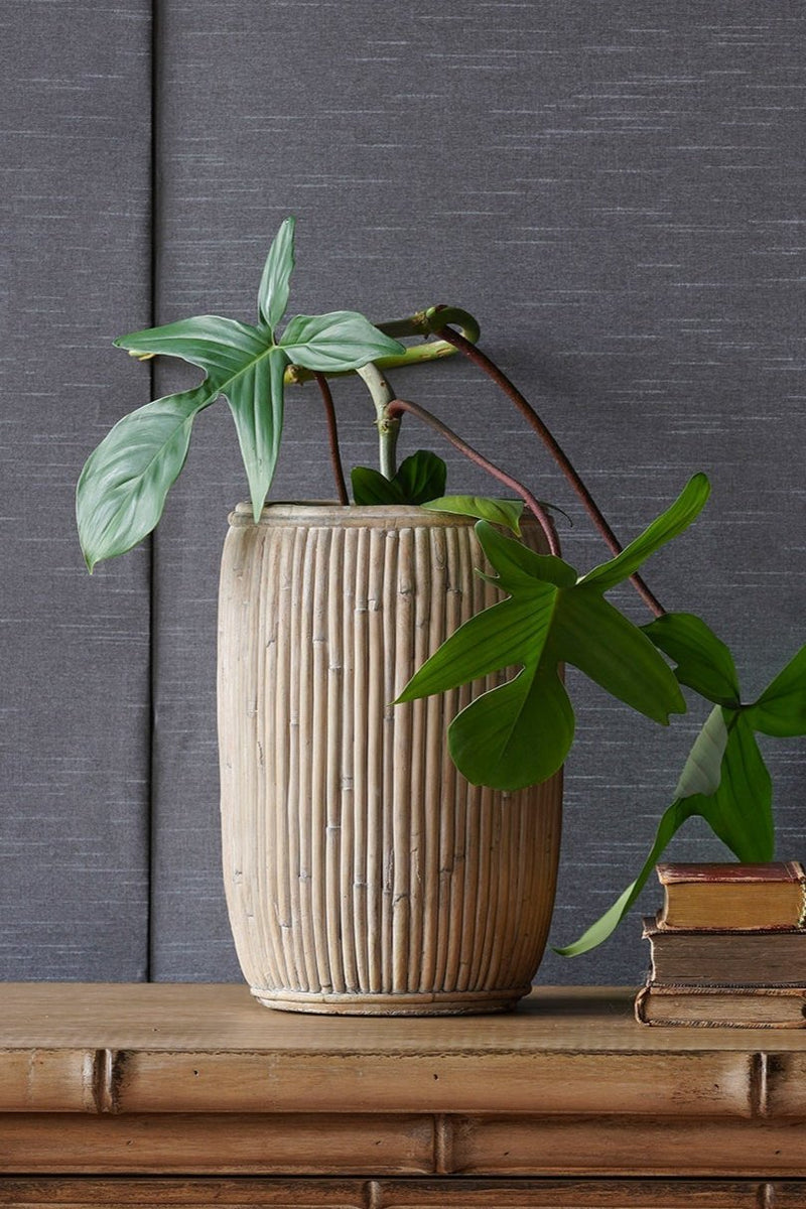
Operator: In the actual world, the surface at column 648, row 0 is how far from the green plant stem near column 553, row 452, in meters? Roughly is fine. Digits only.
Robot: 0.38
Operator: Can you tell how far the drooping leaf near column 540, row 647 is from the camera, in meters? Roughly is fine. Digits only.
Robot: 1.21
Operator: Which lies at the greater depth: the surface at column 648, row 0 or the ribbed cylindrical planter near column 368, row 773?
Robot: surface at column 648, row 0
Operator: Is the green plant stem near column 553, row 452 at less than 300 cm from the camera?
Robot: Yes.
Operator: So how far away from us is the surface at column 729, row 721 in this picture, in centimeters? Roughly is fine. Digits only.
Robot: 134
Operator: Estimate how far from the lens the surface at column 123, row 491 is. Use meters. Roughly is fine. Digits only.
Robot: 1.26
